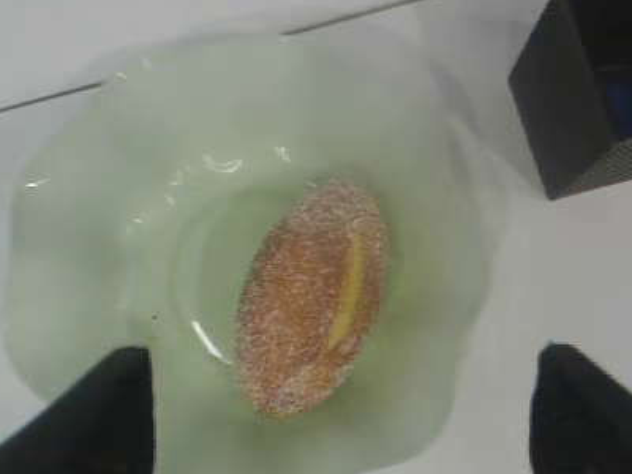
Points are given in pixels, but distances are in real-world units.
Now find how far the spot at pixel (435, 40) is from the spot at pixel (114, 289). Roughly 21.3 cm
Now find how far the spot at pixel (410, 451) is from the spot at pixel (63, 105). Roughly 25.3 cm
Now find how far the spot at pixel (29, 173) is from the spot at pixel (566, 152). Roughly 24.4 cm
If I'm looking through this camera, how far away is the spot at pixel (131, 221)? Roughly 39.4 cm
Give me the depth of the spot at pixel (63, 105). Roughly 41.9 cm
